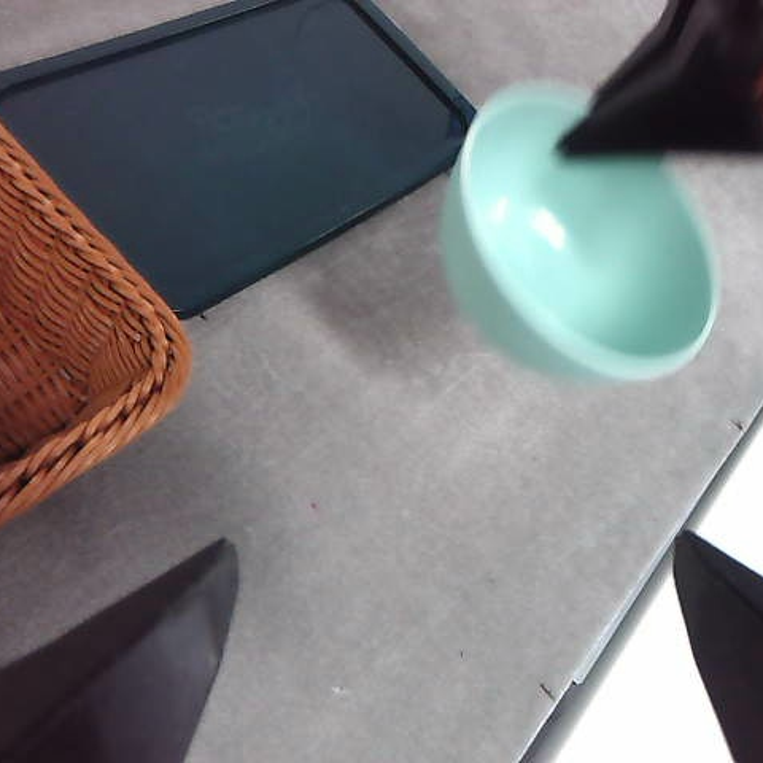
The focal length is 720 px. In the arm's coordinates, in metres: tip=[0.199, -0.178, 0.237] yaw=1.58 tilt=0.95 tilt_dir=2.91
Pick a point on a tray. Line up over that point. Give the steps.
Tray: at (226, 135)
Going straight down, the gripper lands at: (301, 717)
Error right in the image ~ -0.076 m
Error up in the image ~ 0.297 m
Image right, in the arm's axes = (cos(yaw), sin(yaw)) = (cos(1.58), sin(1.58)) = (-0.009, 1.000)
Image up, in the arm's axes = (-sin(yaw), cos(yaw)) = (-1.000, -0.009)
Move = error right * image right + error up * image up = -0.076 * (-0.009, 1.000) + 0.297 * (-1.000, -0.009) = (-0.296, -0.079) m
Goal = tip + move = (0.199, -0.178) + (-0.296, -0.079) = (-0.097, -0.257) m
Distance to move = sqrt((-0.296)**2 + (-0.079)**2) = 0.306 m
Lined up already (within 0.02 m)? 0.306 >= 0.02, so no
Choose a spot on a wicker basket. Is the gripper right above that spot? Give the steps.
Wicker basket: at (62, 356)
Going straight down, the gripper lands at: (301, 717)
Error right in the image ~ -0.120 m
Error up in the image ~ 0.135 m
Image right, in the arm's axes = (cos(yaw), sin(yaw)) = (cos(1.58), sin(1.58)) = (-0.009, 1.000)
Image up, in the arm's axes = (-sin(yaw), cos(yaw)) = (-1.000, -0.009)
Move = error right * image right + error up * image up = -0.120 * (-0.009, 1.000) + 0.135 * (-1.000, -0.009) = (-0.134, -0.121) m
Goal = tip + move = (0.199, -0.178) + (-0.134, -0.121) = (0.065, -0.299) m
Distance to move = sqrt((-0.134)**2 + (-0.121)**2) = 0.181 m
Lined up (within 0.02 m)? 0.181 >= 0.02, so no
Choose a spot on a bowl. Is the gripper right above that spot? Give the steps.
Bowl: at (579, 261)
Going straight down, the gripper lands at: (301, 717)
Error right in the image ~ 0.102 m
Error up in the image ~ 0.195 m
Image right, in the arm's axes = (cos(yaw), sin(yaw)) = (cos(1.58), sin(1.58)) = (-0.009, 1.000)
Image up, in the arm's axes = (-sin(yaw), cos(yaw)) = (-1.000, -0.009)
Move = error right * image right + error up * image up = 0.102 * (-0.009, 1.000) + 0.195 * (-1.000, -0.009) = (-0.196, 0.100) m
Goal = tip + move = (0.199, -0.178) + (-0.196, 0.100) = (0.003, -0.078) m
Distance to move = sqrt((-0.196)**2 + 0.100**2) = 0.220 m
Lined up (within 0.02 m)? 0.220 >= 0.02, so no
